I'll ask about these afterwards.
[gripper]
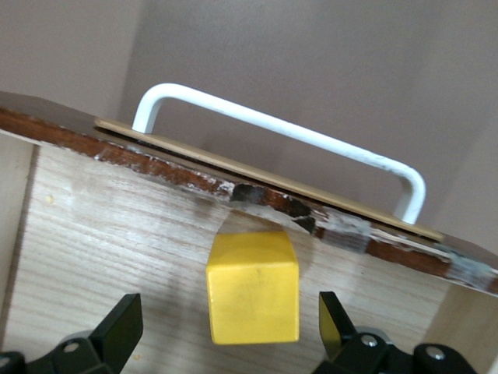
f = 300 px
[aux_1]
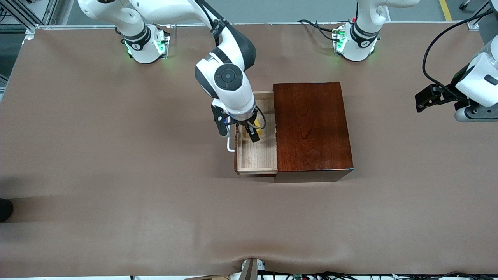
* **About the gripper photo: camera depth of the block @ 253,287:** 6.1 in
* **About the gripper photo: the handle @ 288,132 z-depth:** 6.3 in
